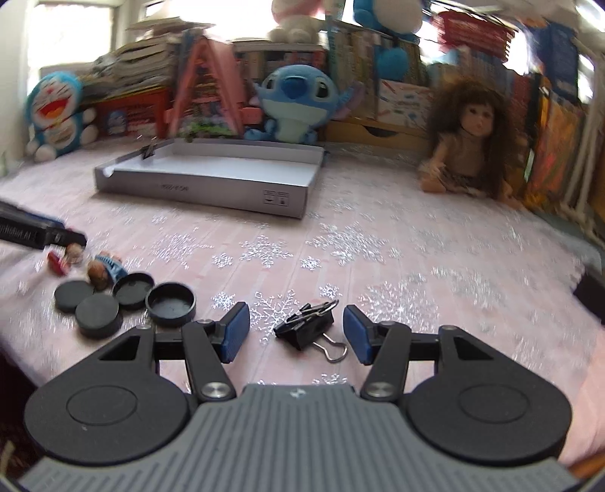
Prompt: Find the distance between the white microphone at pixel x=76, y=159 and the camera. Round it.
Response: I can't spot any white microphone.

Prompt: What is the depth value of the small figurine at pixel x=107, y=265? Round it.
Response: Close to 18 centimetres.

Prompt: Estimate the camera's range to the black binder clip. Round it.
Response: That's 16 centimetres.

